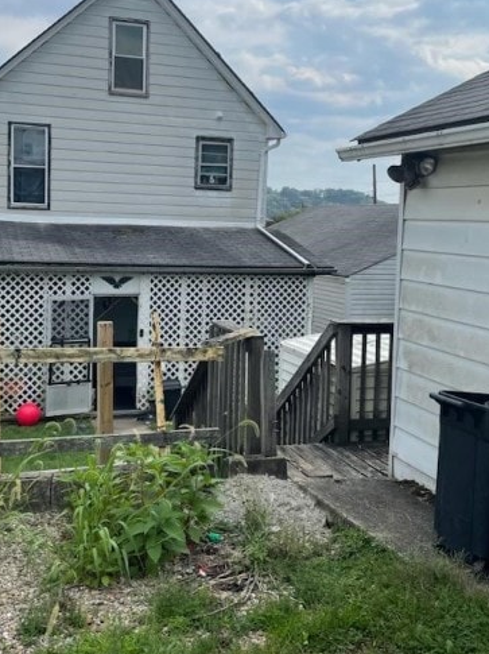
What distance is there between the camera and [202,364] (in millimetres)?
6386

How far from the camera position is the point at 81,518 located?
417 centimetres

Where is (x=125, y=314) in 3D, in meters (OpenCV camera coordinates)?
(-2.55, -0.27, 15.48)

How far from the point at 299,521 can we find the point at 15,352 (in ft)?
7.39

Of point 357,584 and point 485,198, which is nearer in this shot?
point 357,584

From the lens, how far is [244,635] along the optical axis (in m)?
3.42

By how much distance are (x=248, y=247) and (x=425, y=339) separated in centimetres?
937

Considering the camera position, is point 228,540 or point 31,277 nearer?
point 228,540

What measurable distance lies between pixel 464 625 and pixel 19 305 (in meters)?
10.8

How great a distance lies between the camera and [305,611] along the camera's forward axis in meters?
3.59

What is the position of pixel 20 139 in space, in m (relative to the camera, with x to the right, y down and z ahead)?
(-4.47, -3.74, 14.07)

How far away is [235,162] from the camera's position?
15.8 meters

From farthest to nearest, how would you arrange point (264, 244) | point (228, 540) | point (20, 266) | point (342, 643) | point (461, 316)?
point (264, 244) > point (20, 266) > point (461, 316) > point (228, 540) > point (342, 643)

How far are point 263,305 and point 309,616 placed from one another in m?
11.3

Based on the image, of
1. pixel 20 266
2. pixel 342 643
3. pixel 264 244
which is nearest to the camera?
pixel 342 643

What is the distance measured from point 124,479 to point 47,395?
9112 mm

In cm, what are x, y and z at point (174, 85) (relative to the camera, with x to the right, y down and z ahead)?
(-149, -514, 1506)

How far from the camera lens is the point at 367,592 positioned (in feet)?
12.2

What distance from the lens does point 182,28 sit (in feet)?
48.9

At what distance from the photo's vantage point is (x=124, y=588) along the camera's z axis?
3.92m

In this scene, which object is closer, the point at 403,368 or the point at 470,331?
the point at 470,331

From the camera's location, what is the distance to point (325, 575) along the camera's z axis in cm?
398

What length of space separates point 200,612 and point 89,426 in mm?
7970
